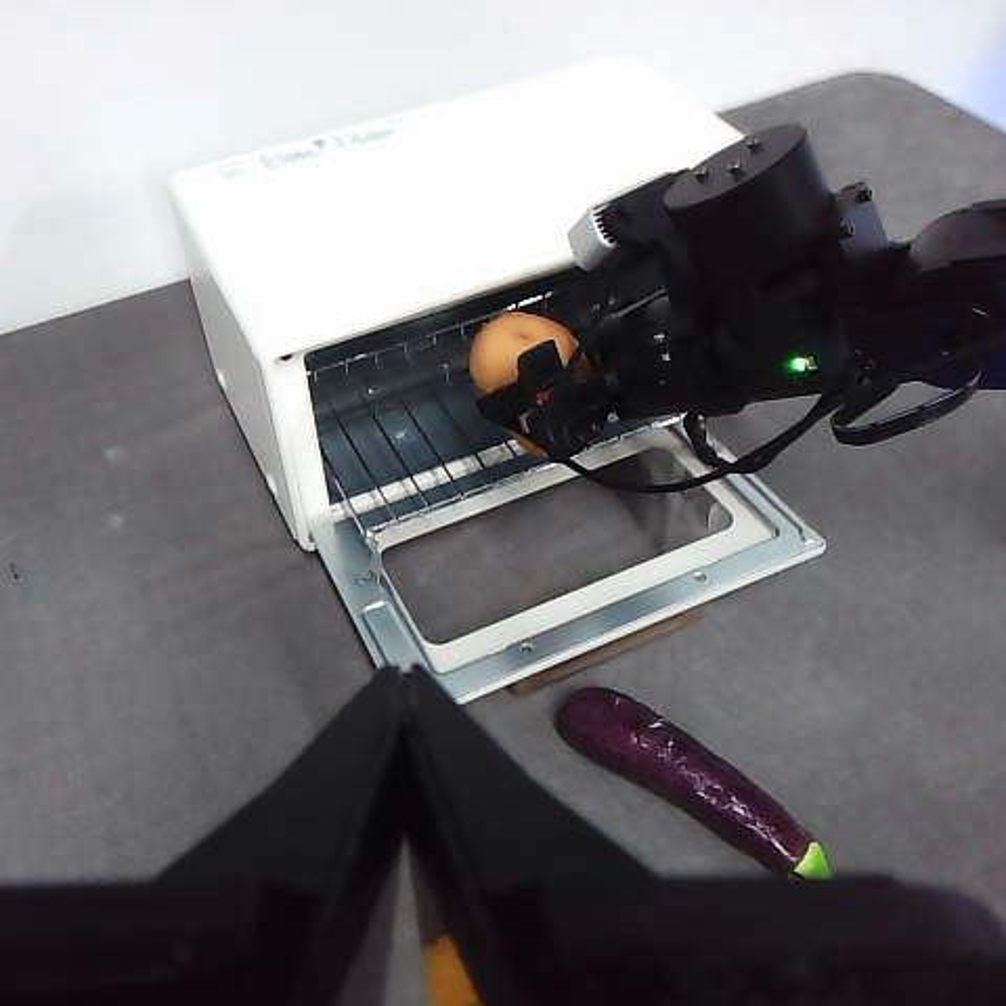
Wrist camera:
(1) From the camera's view, a person staring at the potato hears 'look at the eggplant'. Which way do they turn, left or right?
Solution: Right
(2) For someone behind the camera facing the same way, is the eggplant on their left-hand side?
Solution: No
(3) Suppose the picture is drawn on a screen starting at its top row. Which shows up first, the eggplant or the potato?
Solution: The potato
